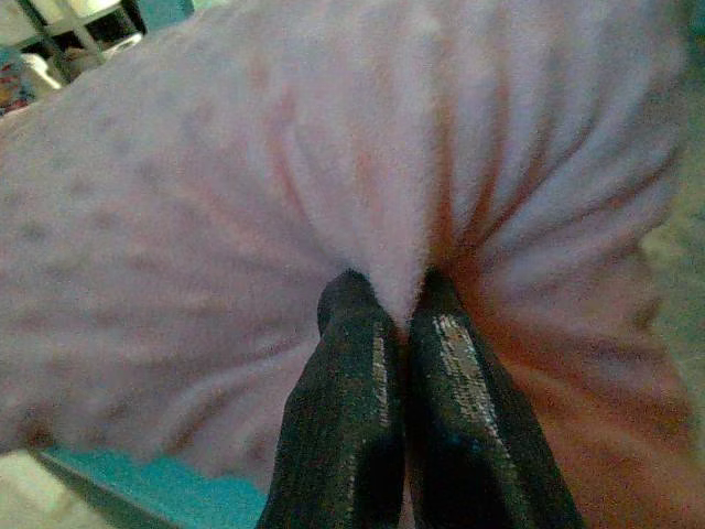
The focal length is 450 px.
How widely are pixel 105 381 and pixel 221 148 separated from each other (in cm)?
7.1

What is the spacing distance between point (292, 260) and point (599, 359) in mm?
77

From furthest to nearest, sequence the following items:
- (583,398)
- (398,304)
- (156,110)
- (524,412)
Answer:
(156,110) > (583,398) > (398,304) > (524,412)

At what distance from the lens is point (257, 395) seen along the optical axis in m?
0.117

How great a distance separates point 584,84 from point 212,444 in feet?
0.411

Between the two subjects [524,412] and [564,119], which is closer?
[524,412]

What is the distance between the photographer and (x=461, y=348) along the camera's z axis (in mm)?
70

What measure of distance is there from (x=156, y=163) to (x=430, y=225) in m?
0.081

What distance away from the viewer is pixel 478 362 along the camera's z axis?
0.220 feet

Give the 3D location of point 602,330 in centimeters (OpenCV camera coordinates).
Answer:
(5.8, 1.6, 10.6)

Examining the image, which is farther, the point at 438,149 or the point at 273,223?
the point at 273,223

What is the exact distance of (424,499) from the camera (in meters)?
0.066

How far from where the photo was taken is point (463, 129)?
92 mm

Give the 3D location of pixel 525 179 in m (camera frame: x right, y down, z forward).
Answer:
(0.037, -0.018, 0.098)

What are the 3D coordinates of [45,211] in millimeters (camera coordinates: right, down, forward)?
(-92, -15, 135)

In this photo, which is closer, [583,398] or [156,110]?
[583,398]

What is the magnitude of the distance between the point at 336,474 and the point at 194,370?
0.074m

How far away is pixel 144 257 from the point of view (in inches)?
4.66

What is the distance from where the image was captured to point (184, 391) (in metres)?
0.120

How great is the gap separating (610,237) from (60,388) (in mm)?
150

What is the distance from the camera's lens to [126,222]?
12.2 centimetres

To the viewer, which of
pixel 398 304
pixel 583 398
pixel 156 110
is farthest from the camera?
pixel 156 110

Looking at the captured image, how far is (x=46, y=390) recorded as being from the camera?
0.427 feet
